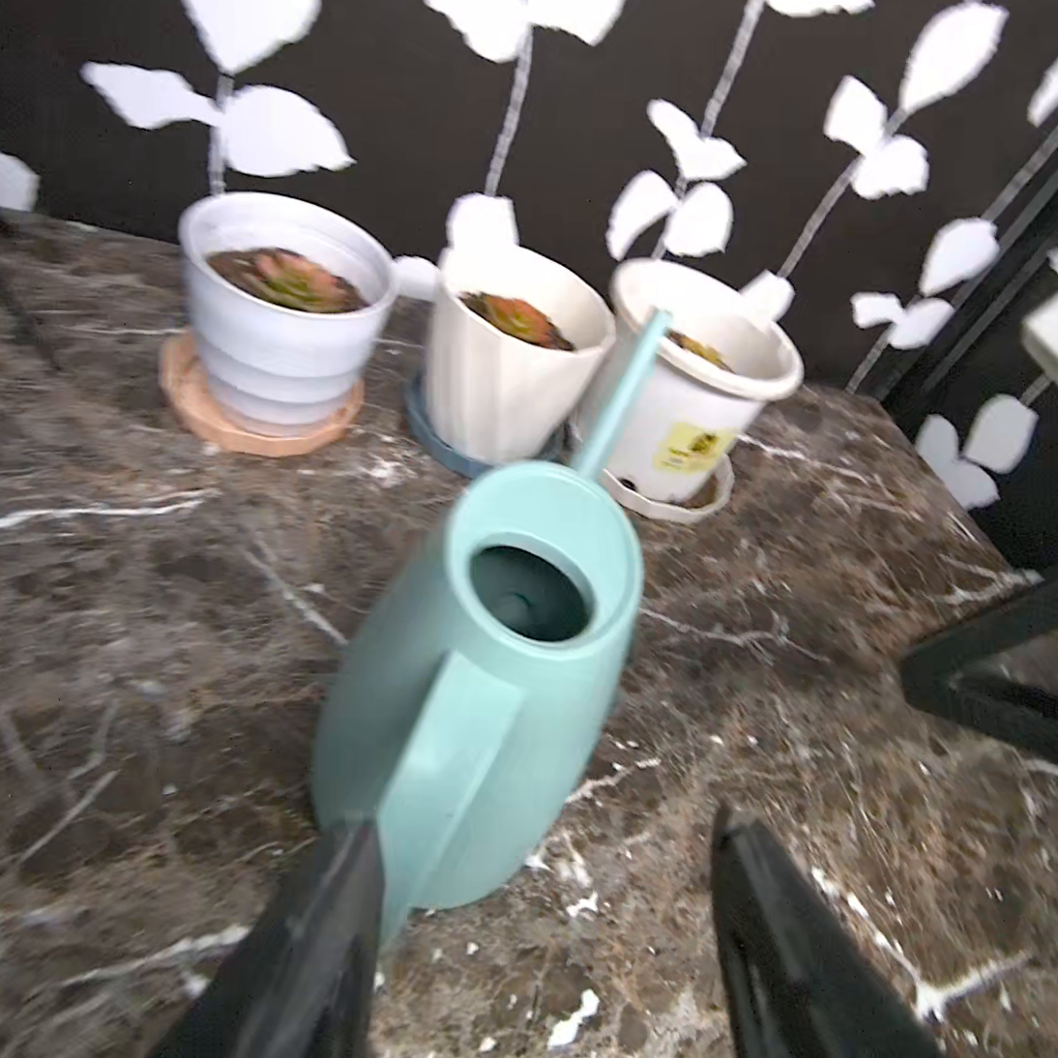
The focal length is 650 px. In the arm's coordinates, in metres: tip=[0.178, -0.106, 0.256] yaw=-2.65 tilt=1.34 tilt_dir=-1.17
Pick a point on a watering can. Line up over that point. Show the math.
Watering can: pixel (569, 707)
Where the gripper would land: below the image
Error right in the image ≈ 0.053 m
Error up in the image ≈ 0.094 m
Image right, in the arm's axes = (cos(yaw), sin(yaw)) = (cos(-2.65), sin(-2.65)) = (-0.882, -0.472)
Image up, in the arm's axes = (-sin(yaw), cos(yaw)) = (0.472, -0.882)
Move = error right * image right + error up * image up = 0.053 * (-0.882, -0.472) + 0.094 * (0.472, -0.882) = (-0.002, -0.108) m
New position = tip + move = (0.178, -0.106) + (-0.002, -0.108) = (0.176, -0.214) m
Length of the move = sqrt((-0.002)^2 + (-0.108)^2) = 0.108 m
Lined up before moving (within 0.02 m)? 0.108 >= 0.02, so no
